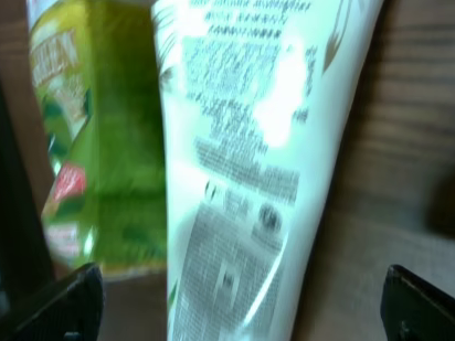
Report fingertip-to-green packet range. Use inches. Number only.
3.6

